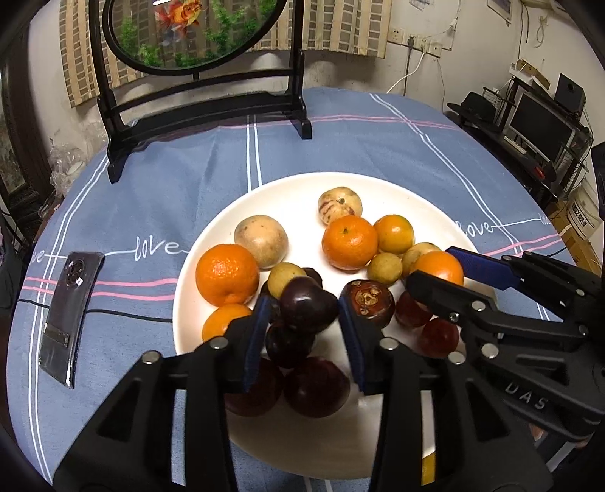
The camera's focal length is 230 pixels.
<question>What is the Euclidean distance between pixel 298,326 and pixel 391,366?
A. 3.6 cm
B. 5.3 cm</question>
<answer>B. 5.3 cm</answer>
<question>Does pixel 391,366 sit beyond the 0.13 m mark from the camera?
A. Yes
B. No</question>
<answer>B. No</answer>
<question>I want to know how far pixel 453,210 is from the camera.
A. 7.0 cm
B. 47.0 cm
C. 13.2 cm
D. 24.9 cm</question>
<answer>D. 24.9 cm</answer>
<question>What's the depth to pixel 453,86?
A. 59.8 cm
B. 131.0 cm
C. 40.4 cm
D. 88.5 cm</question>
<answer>D. 88.5 cm</answer>
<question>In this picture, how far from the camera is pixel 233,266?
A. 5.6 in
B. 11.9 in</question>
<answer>A. 5.6 in</answer>
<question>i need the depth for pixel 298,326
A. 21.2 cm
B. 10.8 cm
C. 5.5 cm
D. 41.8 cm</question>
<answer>B. 10.8 cm</answer>
